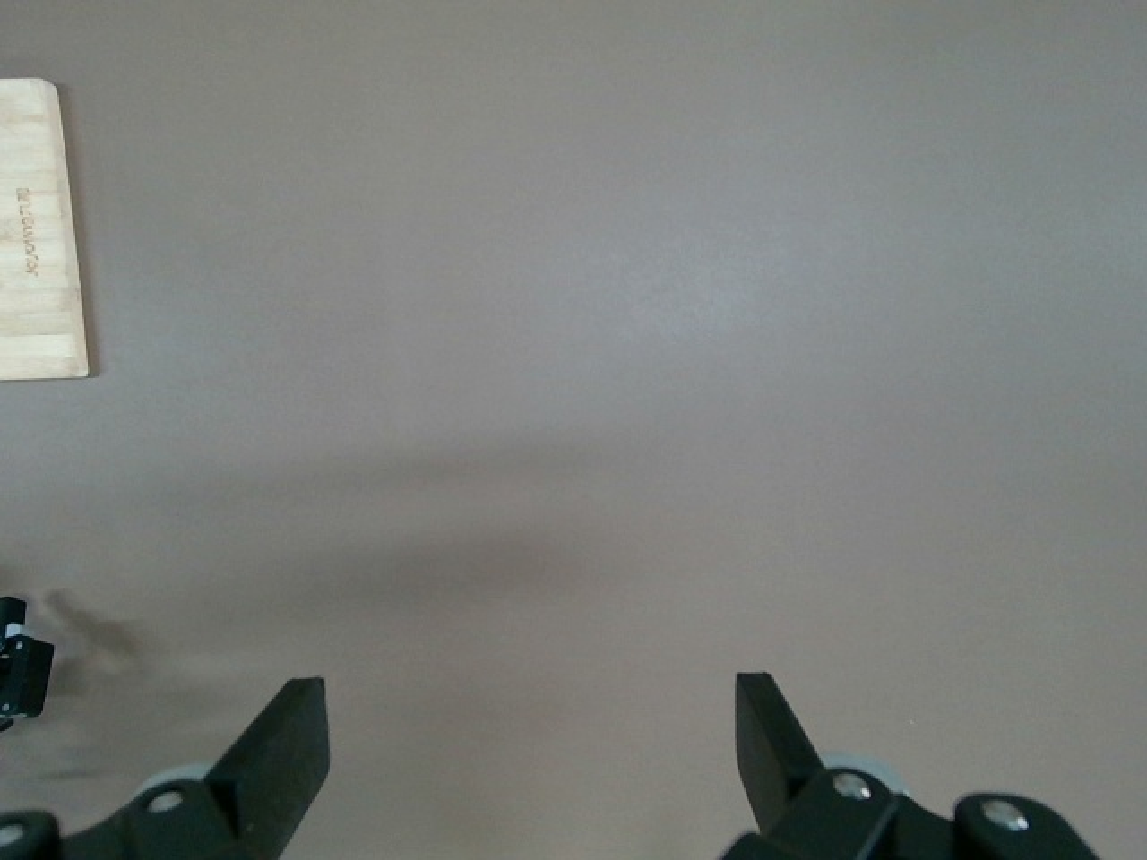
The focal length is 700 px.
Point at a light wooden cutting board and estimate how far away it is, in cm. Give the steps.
Pixel: (42, 309)
Edges: (43, 81), (43, 377)
Apparent span = 377 - 81 = 296 px
Actual span: about 23.8 cm
Distance = focal length * actual span / apparent span = 700 * 23.8 / 296 = 56.3 cm
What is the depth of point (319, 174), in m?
0.571
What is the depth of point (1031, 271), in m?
0.575
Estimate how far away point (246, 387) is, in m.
0.589
